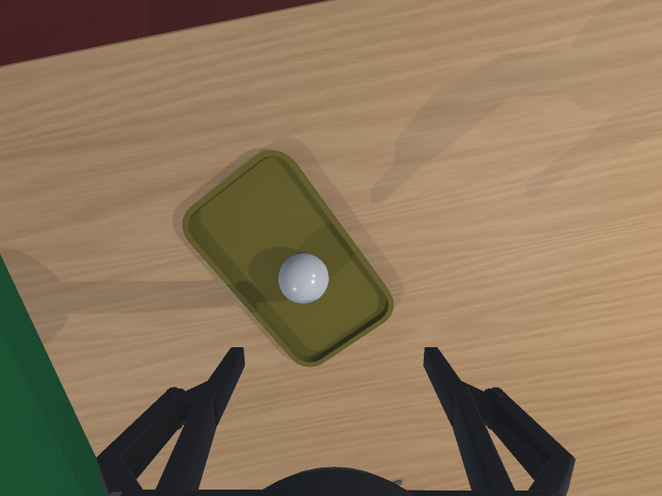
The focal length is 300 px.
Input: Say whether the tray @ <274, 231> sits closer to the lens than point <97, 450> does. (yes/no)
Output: yes
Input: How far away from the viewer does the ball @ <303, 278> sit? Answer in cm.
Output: 22.3
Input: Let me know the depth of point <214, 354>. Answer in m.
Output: 0.281
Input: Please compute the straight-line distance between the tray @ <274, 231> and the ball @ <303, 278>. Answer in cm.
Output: 5.5
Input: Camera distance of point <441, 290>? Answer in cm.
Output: 27.5
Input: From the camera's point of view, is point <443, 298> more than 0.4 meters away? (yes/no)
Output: no
